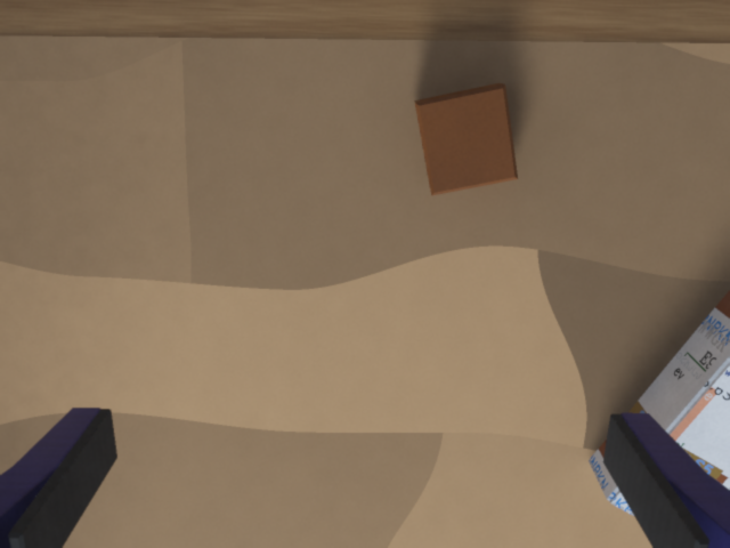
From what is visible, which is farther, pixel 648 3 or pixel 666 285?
pixel 666 285

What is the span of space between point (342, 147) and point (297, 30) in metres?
0.030

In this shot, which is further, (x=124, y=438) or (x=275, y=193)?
(x=124, y=438)

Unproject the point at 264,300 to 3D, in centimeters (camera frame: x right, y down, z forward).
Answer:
(-2.8, 0.7, 17.8)

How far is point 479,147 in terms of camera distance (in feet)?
0.493

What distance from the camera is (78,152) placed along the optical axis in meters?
0.168

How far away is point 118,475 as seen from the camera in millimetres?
199

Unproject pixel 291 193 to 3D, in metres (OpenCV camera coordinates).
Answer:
(-0.019, -0.021, 0.168)

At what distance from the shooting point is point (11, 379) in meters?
0.190

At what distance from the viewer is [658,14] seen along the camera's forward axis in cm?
15.0

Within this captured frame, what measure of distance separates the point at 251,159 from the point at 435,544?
0.427ft

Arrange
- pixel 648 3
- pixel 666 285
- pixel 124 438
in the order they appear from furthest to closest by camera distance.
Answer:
1. pixel 124 438
2. pixel 666 285
3. pixel 648 3

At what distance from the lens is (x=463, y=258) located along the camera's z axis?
6.73 inches

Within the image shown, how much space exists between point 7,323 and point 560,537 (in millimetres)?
177

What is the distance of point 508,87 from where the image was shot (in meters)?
0.157

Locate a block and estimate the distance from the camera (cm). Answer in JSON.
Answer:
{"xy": [467, 138], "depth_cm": 15.0}

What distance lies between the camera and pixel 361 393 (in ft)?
0.607

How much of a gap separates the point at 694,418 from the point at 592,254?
48 millimetres
